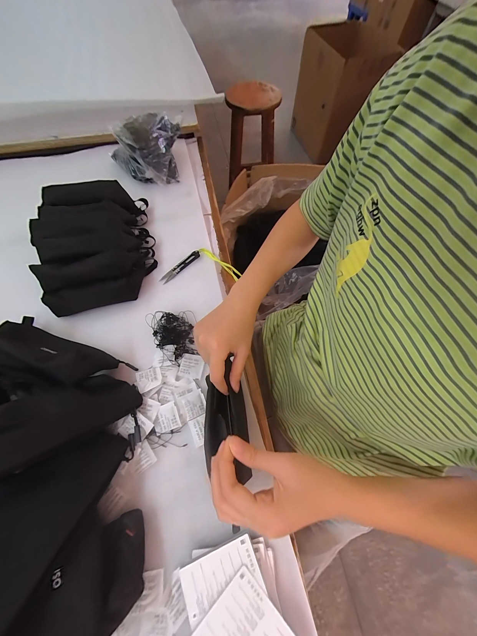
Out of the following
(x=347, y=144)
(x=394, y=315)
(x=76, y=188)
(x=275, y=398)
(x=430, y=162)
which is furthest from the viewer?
(x=76, y=188)

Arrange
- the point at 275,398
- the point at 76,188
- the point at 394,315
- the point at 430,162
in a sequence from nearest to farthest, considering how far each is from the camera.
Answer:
the point at 430,162, the point at 394,315, the point at 275,398, the point at 76,188

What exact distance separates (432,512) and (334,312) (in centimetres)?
21.9

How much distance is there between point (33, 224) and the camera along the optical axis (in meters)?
0.447

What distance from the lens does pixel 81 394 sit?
0.327m

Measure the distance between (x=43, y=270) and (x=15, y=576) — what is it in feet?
1.334

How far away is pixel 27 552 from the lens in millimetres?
242

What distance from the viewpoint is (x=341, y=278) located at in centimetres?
25.9

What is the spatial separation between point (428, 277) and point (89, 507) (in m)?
0.440

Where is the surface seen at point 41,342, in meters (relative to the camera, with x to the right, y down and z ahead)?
(-0.327, 0.041, 0.384)

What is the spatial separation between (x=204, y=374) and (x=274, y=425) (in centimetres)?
18.0

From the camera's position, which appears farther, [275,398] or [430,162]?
[275,398]

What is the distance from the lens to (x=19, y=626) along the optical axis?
21.6cm

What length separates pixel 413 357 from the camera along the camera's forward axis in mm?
198

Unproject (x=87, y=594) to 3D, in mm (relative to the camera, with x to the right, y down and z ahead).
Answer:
(-159, 292, 244)

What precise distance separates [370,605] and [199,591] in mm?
1064

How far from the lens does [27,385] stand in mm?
337

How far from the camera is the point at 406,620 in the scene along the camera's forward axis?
0.787m

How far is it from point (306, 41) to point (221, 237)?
6.950ft

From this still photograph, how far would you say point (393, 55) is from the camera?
1515 mm

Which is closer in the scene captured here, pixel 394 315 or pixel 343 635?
pixel 394 315

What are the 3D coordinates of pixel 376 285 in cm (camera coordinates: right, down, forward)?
(13.4, -3.1, 22.4)
